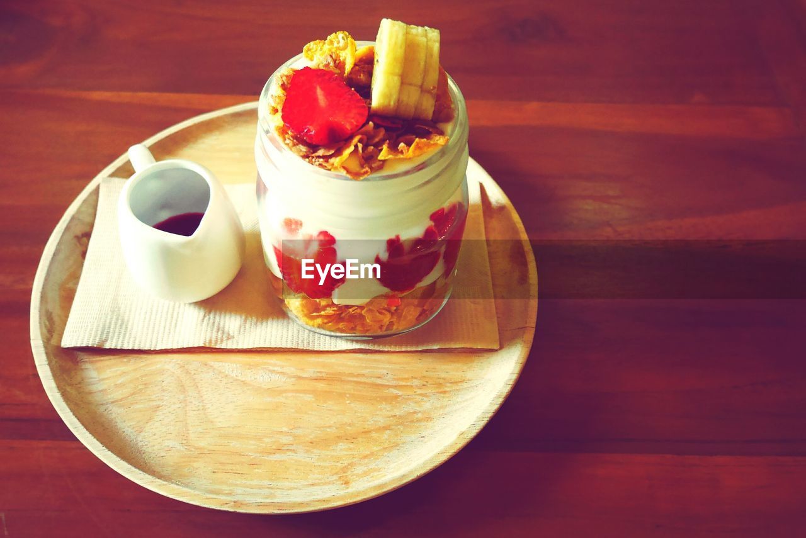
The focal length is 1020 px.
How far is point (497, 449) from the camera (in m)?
0.408
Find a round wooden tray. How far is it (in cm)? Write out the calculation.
Position in the image: (272, 393)
Edges: (34, 357), (506, 393)
Size in the image = √((506 - 34)² + (393 - 357)²) = 473 px
Physical size ≈ 18.6 cm
Distance from the camera = focal length · physical size / size in the image = 1020 · 18.6 / 473 = 40.1 cm
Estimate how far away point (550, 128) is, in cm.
52.8
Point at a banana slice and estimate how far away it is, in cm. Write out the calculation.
Position in the image: (405, 70)
Edges: (403, 118), (407, 25)
Size in the image = √((407 - 403)² + (118 - 25)²) = 93 px
Physical size ≈ 3.3 cm
Distance from the camera = focal length · physical size / size in the image = 1020 · 3.3 / 93 = 36.2 cm
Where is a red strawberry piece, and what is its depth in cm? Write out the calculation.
Position in the image: (322, 107)
Edges: (287, 90), (362, 125)
Size in the image = √((362 - 287)² + (125 - 90)²) = 83 px
Physical size ≈ 2.9 cm
Distance from the camera = focal length · physical size / size in the image = 1020 · 2.9 / 83 = 35.6 cm
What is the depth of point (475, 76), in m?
0.556
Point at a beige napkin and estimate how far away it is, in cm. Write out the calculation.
Position in the image: (255, 299)
Edges: (77, 296), (493, 305)
Size in the image = √((493 - 77)² + (305 - 296)²) = 416 px
Physical size ≈ 17.2 cm
Distance from the camera = focal length · physical size / size in the image = 1020 · 17.2 / 416 = 42.2 cm
